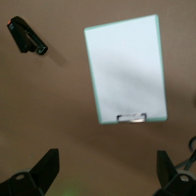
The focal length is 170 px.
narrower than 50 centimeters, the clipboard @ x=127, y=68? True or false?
true

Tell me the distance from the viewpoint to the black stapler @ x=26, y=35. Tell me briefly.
Estimated at 49.2 centimeters.

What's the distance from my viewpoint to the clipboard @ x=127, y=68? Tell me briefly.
Somewhere near 50.7 centimeters.

